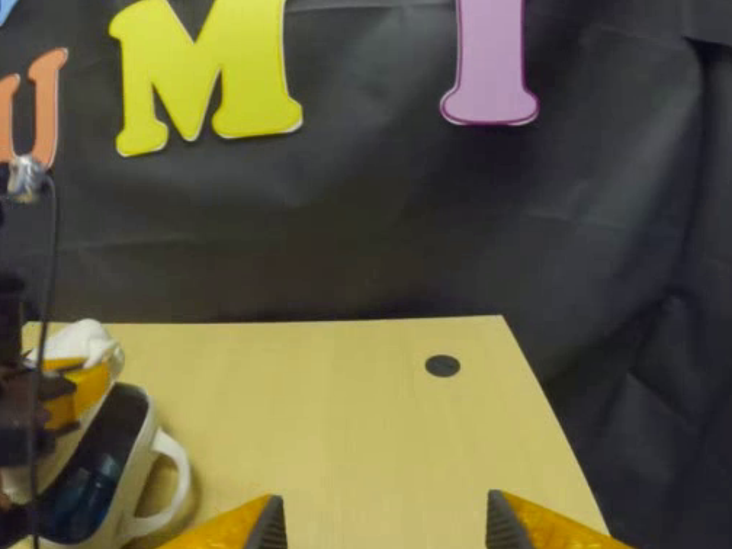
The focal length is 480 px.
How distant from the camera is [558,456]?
0.542 meters

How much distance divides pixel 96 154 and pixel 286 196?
38.0 centimetres

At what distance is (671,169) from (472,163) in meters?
0.394

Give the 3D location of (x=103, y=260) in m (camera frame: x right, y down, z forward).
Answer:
(-0.510, -0.046, 0.832)

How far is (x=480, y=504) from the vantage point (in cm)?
48.1

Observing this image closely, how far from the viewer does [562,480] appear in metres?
0.505

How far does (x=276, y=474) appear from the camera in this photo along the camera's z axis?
54.0cm

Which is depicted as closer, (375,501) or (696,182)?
(375,501)

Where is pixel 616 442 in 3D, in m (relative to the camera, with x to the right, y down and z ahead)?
(0.627, 0.453, 0.996)

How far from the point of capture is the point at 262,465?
0.554 meters

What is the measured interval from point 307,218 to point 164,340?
37.9 centimetres

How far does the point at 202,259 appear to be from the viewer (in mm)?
825

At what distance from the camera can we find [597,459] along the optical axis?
1.051 metres

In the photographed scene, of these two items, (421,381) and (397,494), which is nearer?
(397,494)

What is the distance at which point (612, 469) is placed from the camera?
0.998 metres

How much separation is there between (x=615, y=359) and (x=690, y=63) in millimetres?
723

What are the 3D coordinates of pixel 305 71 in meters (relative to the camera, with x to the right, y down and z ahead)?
(-0.093, -0.364, 0.685)

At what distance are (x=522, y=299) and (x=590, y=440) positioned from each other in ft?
1.747

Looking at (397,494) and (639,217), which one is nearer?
(397,494)

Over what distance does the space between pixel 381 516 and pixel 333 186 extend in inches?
21.90

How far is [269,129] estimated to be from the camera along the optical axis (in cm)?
72.4
